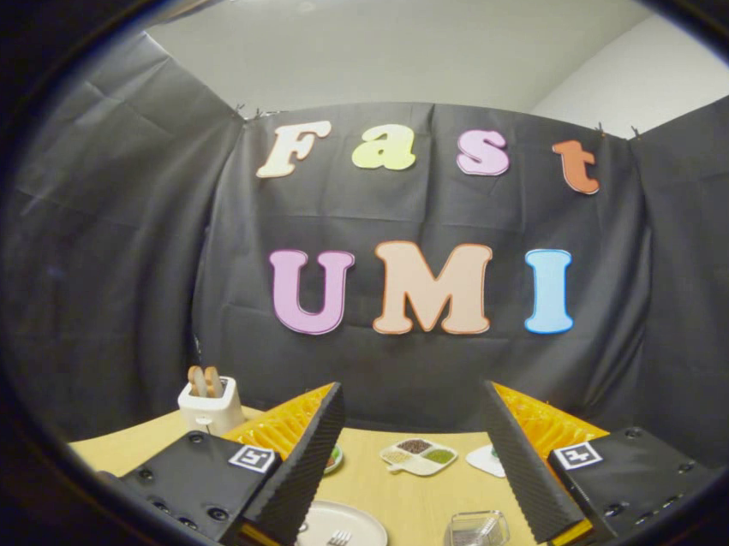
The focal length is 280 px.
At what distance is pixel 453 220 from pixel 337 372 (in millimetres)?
676

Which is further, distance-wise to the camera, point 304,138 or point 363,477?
point 304,138

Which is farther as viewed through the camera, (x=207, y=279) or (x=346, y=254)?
(x=207, y=279)

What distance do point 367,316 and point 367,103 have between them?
103.1 cm

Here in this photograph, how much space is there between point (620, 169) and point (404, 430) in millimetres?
1401

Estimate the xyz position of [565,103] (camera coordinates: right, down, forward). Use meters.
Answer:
(1.355, -1.469, 1.272)

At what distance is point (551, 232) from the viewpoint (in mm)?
782

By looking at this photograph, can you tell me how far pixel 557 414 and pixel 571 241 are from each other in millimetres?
924

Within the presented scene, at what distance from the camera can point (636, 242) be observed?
2.052 feet

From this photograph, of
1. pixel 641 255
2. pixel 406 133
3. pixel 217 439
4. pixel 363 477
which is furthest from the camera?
pixel 406 133

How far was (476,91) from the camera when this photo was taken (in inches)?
68.76

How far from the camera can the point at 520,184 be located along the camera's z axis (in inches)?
32.84

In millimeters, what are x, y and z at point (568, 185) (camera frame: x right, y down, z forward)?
(728, -389, 787)

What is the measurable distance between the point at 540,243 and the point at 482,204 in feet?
0.817

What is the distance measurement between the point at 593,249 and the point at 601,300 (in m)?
0.210

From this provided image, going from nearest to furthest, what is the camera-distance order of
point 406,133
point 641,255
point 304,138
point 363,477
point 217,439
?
point 217,439, point 363,477, point 641,255, point 406,133, point 304,138

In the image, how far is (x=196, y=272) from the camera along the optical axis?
1.016 meters

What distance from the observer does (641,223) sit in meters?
0.623

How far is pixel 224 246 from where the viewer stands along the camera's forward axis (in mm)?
1002

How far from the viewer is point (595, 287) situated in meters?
0.690

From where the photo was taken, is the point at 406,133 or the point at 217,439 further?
the point at 406,133

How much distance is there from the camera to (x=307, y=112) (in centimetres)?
109.0

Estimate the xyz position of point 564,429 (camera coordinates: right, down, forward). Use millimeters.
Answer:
(75, 72, 73)
